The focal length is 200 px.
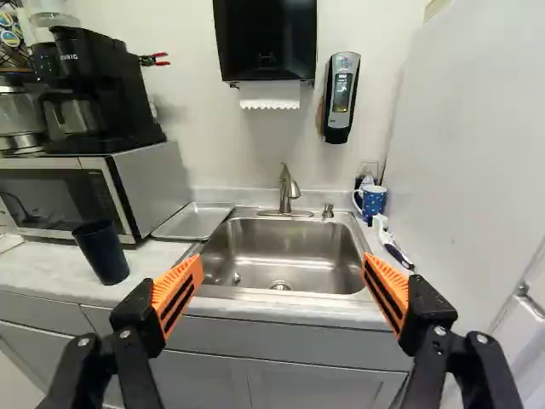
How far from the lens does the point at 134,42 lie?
0.78 meters

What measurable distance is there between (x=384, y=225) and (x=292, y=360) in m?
0.55

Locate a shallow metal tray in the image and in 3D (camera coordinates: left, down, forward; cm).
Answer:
(194,221), at (37.4, 3.7, 88.7)

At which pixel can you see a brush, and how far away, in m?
[393, 245], 0.660 m

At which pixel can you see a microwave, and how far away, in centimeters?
(64,197), 62.8 centimeters

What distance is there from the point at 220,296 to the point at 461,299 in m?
0.53

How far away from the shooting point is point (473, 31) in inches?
15.27

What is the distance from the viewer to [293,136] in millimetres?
888

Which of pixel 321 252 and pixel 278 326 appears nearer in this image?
pixel 278 326

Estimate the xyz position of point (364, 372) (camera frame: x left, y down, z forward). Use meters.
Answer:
(-0.231, 0.433, 0.546)

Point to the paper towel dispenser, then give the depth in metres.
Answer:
(266, 43), 0.571 metres

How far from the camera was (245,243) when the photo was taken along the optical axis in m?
0.95

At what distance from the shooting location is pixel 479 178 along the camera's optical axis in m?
0.37

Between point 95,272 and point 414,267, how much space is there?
879 millimetres

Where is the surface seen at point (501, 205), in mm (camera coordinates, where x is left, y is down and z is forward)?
(-368, -13, 328)

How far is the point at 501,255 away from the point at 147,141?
1.01 meters

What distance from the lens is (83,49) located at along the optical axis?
1.662 feet

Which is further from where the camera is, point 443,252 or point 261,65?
point 261,65

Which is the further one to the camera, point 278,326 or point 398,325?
point 278,326

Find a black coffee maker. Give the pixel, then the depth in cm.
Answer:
[89, 94], 62.6 cm

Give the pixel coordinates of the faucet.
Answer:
[288, 189]

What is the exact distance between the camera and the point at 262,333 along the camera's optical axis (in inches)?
20.22

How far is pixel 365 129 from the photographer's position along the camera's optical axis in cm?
82.9
